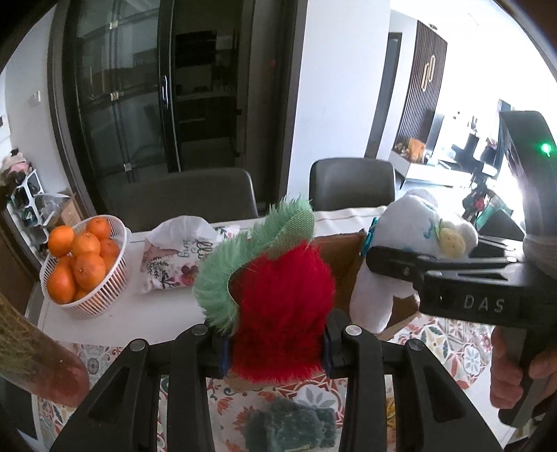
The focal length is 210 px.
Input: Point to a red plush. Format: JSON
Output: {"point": [282, 313]}
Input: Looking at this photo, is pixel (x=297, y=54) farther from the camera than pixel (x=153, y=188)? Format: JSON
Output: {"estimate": true}
